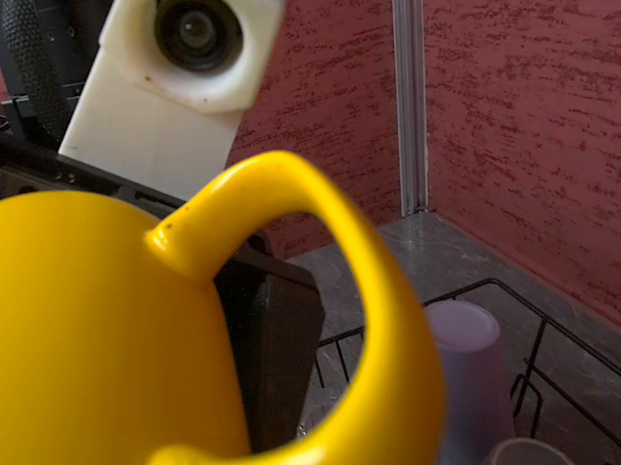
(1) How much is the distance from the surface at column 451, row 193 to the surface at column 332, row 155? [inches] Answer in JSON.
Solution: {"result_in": 8.3}
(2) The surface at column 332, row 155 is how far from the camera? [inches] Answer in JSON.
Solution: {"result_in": 32.2}
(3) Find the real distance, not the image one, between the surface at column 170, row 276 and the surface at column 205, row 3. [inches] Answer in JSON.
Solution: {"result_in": 2.3}
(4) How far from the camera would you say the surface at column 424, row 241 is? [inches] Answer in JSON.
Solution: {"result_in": 31.1}
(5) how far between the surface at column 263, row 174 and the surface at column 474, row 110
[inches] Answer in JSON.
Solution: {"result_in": 27.9}
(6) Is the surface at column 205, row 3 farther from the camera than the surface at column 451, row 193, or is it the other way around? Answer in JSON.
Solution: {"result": "surface at column 451, row 193"}
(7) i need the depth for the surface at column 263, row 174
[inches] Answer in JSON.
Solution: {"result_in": 2.9}
